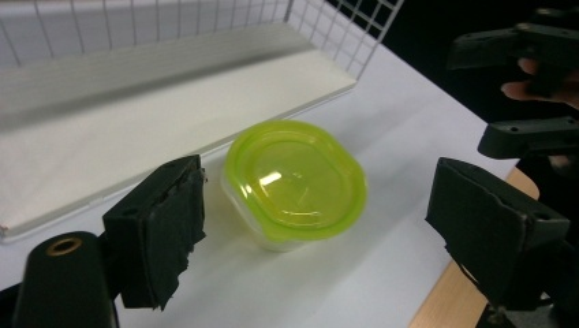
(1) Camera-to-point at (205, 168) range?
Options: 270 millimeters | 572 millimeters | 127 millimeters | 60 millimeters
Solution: 270 millimeters
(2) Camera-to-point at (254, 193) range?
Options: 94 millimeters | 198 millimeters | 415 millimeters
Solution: 198 millimeters
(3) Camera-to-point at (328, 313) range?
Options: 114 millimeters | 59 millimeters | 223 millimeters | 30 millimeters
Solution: 223 millimeters
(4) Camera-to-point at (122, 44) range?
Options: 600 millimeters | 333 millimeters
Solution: 333 millimeters
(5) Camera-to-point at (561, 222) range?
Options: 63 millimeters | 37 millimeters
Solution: 63 millimeters
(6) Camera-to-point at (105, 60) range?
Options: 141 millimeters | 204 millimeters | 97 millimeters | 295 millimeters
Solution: 295 millimeters
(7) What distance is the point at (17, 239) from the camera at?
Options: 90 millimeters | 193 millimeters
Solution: 193 millimeters
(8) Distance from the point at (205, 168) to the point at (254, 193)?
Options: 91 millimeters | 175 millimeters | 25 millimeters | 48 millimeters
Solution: 91 millimeters
